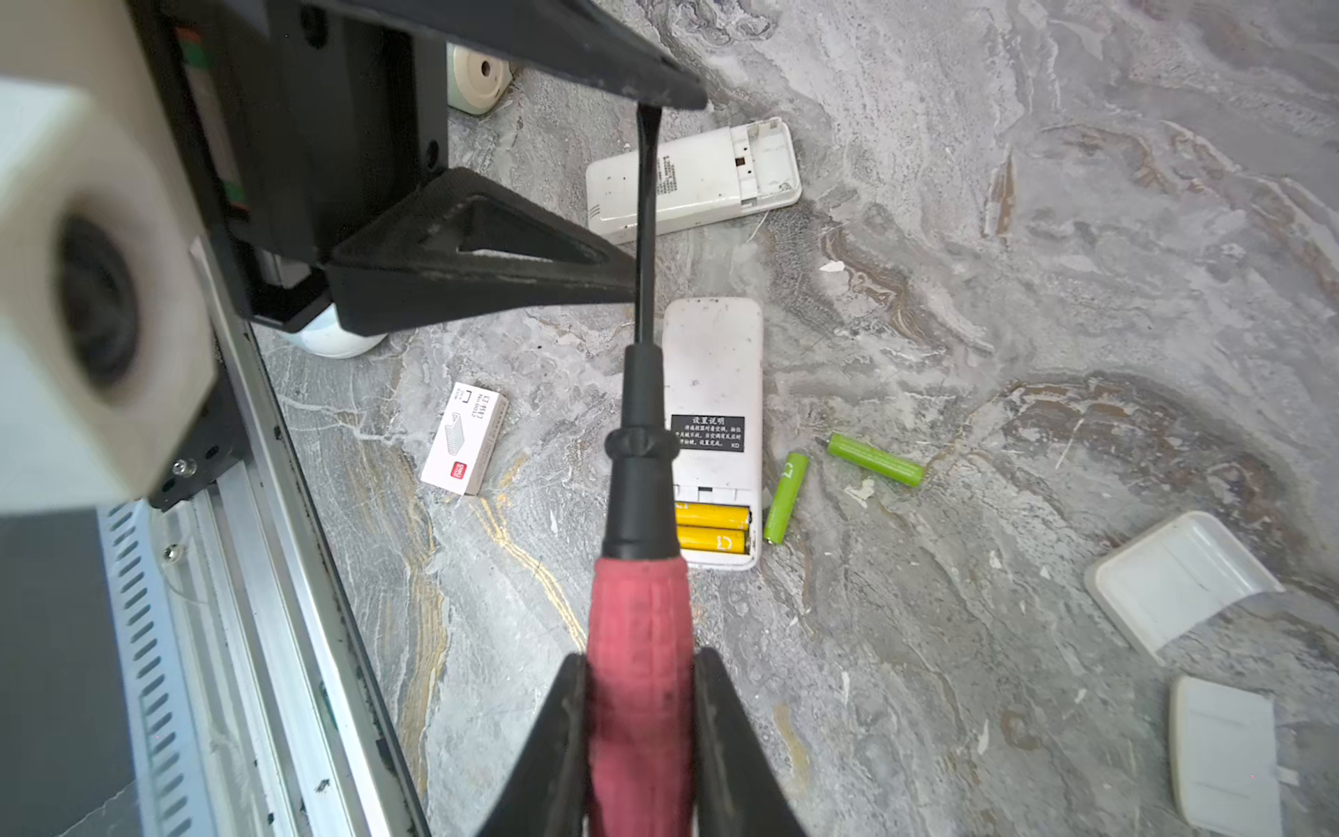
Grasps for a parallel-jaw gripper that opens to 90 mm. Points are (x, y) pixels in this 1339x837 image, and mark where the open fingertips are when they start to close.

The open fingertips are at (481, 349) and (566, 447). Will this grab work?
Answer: No

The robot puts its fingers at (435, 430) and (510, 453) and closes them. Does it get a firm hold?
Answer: Yes

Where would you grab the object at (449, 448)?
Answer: [[464, 375], [475, 516]]

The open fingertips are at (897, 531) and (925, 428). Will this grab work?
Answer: Yes

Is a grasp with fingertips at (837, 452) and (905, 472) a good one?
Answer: No

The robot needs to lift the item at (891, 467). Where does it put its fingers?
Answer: [[860, 493], [880, 431]]

